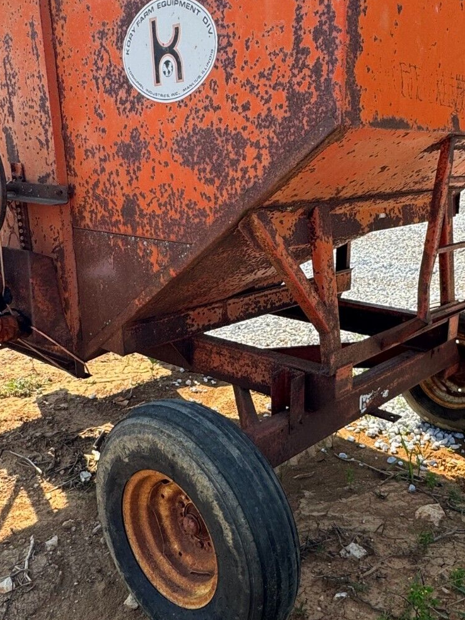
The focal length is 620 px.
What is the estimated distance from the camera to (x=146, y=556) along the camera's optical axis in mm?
2550

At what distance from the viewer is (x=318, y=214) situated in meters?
2.51

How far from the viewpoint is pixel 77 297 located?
3.02m

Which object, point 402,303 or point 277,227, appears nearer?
point 277,227

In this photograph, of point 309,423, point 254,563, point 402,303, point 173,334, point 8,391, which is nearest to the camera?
point 254,563

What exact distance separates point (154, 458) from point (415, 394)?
2.24m

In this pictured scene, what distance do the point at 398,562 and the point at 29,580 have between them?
1687 millimetres

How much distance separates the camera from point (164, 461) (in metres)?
2.26

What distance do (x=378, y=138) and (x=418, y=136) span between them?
229 mm

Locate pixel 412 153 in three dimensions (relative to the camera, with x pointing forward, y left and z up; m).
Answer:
(2.51, -0.74, 0.64)

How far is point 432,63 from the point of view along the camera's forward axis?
2.19m

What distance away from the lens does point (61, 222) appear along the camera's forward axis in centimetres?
300

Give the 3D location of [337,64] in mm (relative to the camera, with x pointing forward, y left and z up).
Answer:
(1859, -317, 734)

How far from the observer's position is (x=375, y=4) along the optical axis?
6.29 feet

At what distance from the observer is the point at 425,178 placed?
304cm

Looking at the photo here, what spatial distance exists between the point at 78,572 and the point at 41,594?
19cm

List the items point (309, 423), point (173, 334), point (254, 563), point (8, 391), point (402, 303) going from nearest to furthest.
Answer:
1. point (254, 563)
2. point (309, 423)
3. point (173, 334)
4. point (8, 391)
5. point (402, 303)

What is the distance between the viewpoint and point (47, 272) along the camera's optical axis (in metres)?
3.11

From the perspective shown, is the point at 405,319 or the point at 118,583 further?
the point at 405,319

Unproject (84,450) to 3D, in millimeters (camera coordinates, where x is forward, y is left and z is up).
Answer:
(3997, 938, -898)

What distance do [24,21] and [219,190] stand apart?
139 centimetres

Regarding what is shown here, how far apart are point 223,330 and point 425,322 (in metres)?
3.80

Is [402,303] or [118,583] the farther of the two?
[402,303]
